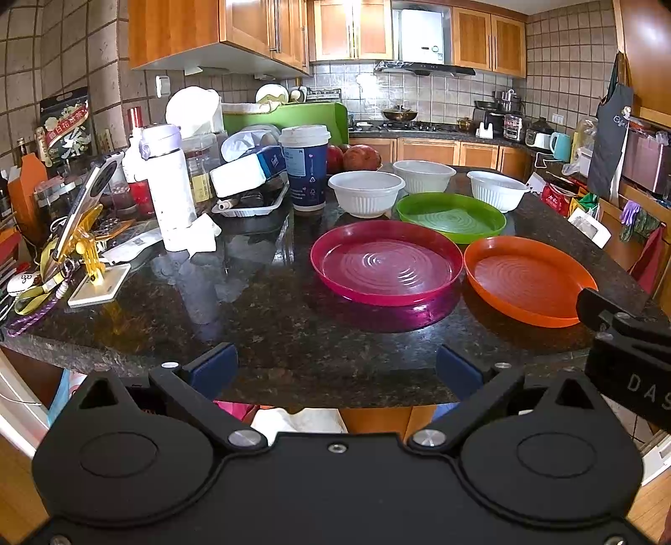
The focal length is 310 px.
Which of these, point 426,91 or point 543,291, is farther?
point 426,91

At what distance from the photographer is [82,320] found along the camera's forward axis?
1.010 feet

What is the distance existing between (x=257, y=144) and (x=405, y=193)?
1.128 feet

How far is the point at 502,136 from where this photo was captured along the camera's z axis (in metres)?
2.69

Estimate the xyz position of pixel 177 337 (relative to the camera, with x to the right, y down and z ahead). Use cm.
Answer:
(-16.9, 6.6, 29.3)

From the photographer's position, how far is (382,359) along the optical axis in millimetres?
269

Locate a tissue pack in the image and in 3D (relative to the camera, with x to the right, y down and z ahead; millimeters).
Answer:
(248, 167), at (-166, -195, 534)

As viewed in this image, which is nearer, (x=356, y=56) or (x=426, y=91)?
(x=356, y=56)

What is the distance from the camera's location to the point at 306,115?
807 mm

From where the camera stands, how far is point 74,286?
36.9cm

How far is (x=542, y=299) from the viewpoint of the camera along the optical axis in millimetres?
323

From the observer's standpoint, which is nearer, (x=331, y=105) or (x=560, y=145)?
(x=331, y=105)

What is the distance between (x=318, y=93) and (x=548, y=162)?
7.736 feet

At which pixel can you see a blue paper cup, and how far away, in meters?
(305, 167), 0.524 meters

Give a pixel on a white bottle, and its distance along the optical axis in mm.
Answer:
(169, 186), 411 mm

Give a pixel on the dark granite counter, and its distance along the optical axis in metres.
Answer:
(273,318), 0.320 metres

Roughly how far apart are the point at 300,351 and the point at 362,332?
63mm

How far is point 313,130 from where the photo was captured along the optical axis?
496 mm

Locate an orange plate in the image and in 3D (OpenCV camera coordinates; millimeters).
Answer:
[526, 278], at (249, 6, 363)

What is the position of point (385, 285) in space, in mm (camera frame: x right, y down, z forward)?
(55, 13, 362)

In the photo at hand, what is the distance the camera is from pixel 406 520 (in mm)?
39

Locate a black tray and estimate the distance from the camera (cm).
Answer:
(251, 203), 54.3 cm

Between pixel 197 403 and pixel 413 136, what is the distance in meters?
2.98
